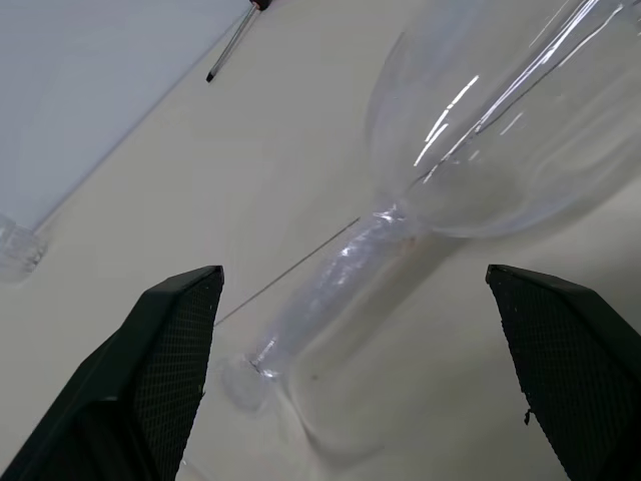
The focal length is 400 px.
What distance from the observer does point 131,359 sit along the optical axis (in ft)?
0.196

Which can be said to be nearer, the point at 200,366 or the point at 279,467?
the point at 200,366

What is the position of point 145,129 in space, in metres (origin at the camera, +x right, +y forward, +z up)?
(-0.219, 0.502, 0.141)

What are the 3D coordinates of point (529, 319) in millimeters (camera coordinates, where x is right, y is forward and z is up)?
(46, 84, -17)

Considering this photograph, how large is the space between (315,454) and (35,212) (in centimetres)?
57.2

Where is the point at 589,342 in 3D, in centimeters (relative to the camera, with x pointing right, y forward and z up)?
(4.6, 6.5, -1.7)

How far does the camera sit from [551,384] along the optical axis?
0.248 feet

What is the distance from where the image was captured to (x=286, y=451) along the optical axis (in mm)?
145

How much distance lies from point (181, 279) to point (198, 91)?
0.423 meters

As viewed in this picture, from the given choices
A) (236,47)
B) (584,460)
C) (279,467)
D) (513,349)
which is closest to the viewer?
(584,460)

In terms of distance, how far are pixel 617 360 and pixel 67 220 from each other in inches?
22.45

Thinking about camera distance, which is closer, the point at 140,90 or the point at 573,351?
the point at 573,351

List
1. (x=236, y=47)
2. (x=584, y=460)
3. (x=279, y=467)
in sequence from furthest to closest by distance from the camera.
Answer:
(x=236, y=47) → (x=279, y=467) → (x=584, y=460)

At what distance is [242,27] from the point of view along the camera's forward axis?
17.87 inches

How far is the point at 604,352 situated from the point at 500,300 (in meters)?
0.035

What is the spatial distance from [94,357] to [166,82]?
512mm

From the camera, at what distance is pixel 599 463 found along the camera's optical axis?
2.52 inches

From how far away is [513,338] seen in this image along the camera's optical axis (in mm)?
91

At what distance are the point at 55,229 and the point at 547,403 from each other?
57.8cm

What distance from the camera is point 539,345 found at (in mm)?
80

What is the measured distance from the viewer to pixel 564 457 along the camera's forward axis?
0.072m

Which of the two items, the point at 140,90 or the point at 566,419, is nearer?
the point at 566,419

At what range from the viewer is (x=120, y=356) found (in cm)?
6.0
